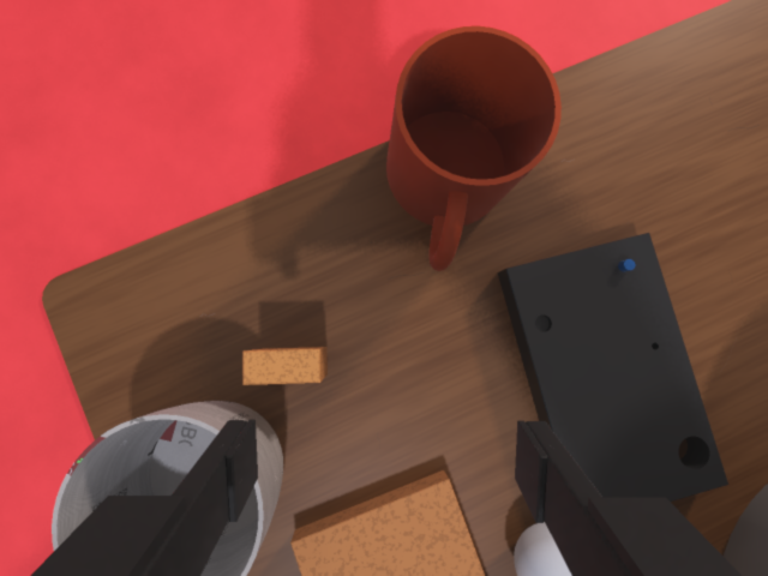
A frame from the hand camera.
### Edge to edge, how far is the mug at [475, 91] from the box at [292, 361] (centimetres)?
7.6

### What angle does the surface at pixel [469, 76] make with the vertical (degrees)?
0

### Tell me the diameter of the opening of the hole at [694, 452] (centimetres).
1.9

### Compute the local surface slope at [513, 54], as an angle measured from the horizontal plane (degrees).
90

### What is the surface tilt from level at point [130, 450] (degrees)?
86

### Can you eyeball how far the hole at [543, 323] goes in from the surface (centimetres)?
0.4

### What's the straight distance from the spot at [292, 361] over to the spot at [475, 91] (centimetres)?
19.4

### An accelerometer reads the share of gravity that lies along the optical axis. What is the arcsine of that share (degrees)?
83

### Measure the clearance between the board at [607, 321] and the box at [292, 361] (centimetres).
12.0

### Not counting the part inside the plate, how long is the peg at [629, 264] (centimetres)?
0.7

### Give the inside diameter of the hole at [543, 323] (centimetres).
1.0

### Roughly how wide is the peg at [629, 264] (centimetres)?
0.7

